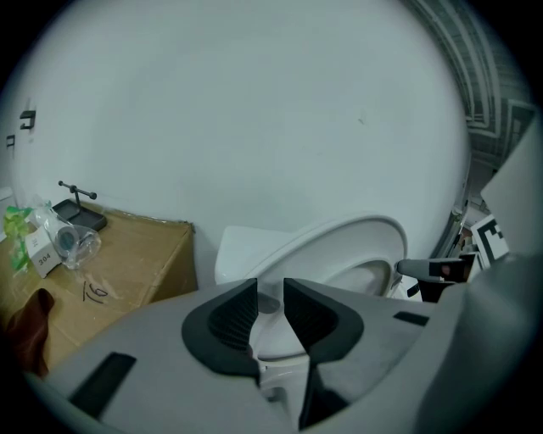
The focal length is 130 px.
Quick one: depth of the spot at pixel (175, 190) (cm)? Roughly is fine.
26 cm, roughly.
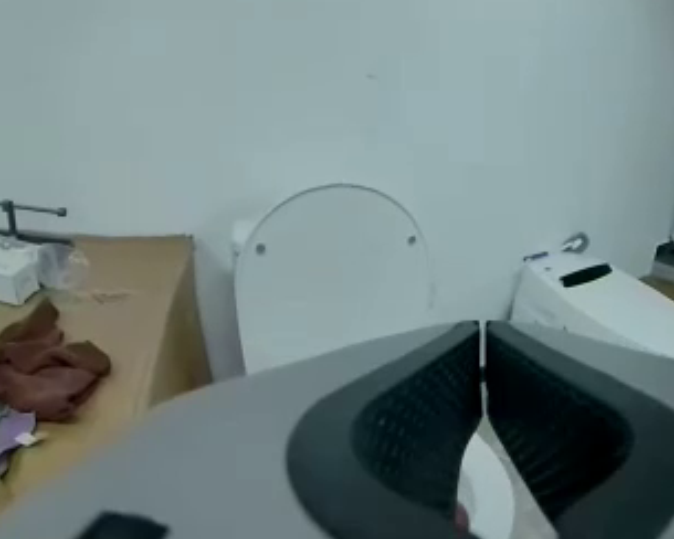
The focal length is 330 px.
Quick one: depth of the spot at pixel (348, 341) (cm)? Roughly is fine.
70 cm, roughly.
